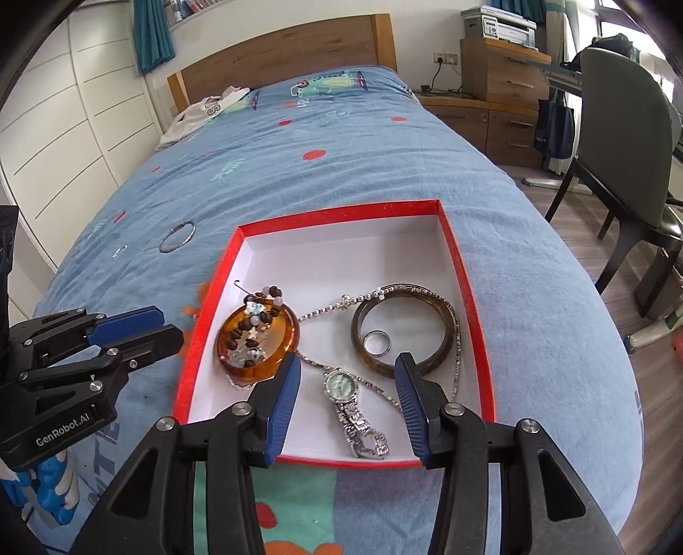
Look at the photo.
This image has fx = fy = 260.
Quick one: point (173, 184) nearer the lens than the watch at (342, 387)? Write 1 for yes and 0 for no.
0
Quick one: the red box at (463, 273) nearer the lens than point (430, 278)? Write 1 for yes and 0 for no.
1
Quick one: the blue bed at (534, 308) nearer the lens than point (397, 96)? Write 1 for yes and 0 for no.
1
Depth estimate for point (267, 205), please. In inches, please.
The camera is 13.4 in from point (267, 205).
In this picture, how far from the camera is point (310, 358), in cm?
Approximately 19.2 cm.
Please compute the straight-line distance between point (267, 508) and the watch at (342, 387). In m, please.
I get 0.100 m.
